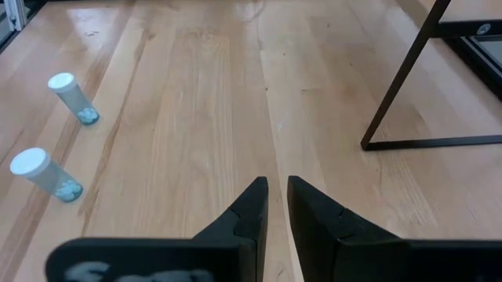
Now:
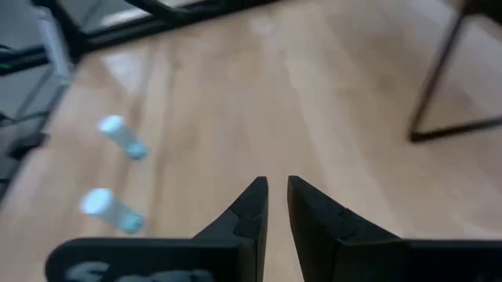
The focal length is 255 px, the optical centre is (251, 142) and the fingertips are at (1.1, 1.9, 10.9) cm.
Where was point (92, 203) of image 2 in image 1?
[22, 163]
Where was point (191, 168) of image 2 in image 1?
[145, 143]
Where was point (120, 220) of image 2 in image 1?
[57, 187]
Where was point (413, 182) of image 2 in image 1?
[359, 188]
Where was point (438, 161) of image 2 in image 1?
[384, 172]
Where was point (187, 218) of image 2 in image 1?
[134, 194]
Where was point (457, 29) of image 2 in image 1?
[420, 50]
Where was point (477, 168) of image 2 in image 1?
[416, 183]
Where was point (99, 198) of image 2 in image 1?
[33, 159]
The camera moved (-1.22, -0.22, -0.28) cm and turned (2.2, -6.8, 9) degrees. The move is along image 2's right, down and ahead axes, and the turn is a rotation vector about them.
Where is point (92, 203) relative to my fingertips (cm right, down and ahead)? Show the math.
In image 1: (22, 163)
Lens distortion: small
Corrected for the turn = (22, 163) rotated by (-2.2, 6.8, -9) degrees = (76, 201)
Disparity in x = 76 - 92 = -16 px
Pixels from centre = 76 - 251 = -175 px
Depth = (focal length * move right - pixels from centre * move ahead) / disparity = (255 * (-1.22) - (-175) * (-0.28)) / (-16) = (-311.1 - 49) / (-16) = -360.1 / (-16) = 22.5 cm
Right of the camera ≈ -14.3 cm
Down from the camera ≈ 5.4 cm
Offset = (right, down, depth) - fingertips = (-14.3, 5.4, 22.5) - (1.1, 1.9, 10.9) = (-15.4, 3.5, 11.6) cm
Is that point where the fingertips would close? no
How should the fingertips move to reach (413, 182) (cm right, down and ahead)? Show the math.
In image 1: (359, 188)
Lens distortion: small, but there's too little parallax to triangulate reliably
Depth by eye ≈ 24.4 cm
Right of the camera ≈ 15.7 cm
Down from the camera ≈ 3.8 cm
Offset = (right, down, depth) - fingertips = (15.7, 3.8, 24.4) - (1.1, 1.9, 10.9) = (14.6, 1.9, 13.5) cm
Is that point where the fingertips would close? no
